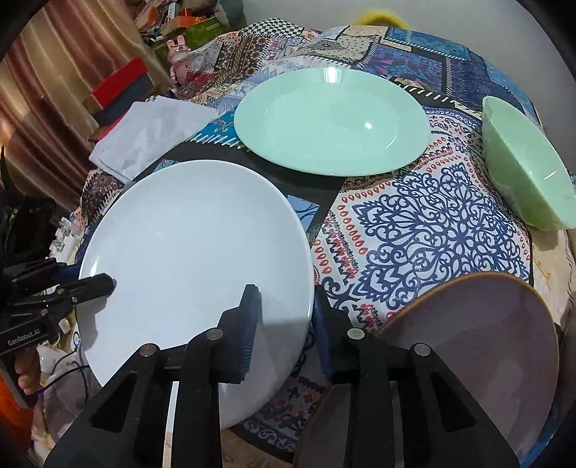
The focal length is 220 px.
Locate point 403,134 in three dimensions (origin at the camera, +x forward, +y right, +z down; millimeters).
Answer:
(162, 109, -94)

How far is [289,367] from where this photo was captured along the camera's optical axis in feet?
0.310

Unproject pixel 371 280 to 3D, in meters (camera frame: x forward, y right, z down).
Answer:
(0.115, 0.050, 0.023)

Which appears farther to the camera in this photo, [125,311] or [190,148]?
[190,148]

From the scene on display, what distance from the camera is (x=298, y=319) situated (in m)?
0.105

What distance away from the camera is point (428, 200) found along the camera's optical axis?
12.4cm

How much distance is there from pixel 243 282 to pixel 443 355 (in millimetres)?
124

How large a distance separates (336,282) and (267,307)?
1.62 inches

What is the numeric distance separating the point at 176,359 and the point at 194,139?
0.723 feet

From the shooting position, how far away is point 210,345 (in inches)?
2.77

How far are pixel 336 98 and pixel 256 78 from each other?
0.272 metres

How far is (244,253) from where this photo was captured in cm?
13.6

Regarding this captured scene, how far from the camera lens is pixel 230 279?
0.435 feet

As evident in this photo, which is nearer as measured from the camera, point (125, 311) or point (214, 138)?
point (125, 311)

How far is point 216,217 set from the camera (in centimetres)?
15.0

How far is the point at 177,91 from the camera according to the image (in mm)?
667

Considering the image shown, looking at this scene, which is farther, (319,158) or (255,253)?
(319,158)

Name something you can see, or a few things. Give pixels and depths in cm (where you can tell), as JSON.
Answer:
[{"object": "patchwork-print tablecloth", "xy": [425, 223], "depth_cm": 11.7}, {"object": "mint-green plate", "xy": [331, 122], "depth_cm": 18.2}, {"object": "green bowl", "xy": [526, 169]}, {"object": "white plate", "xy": [194, 252], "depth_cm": 14.6}]
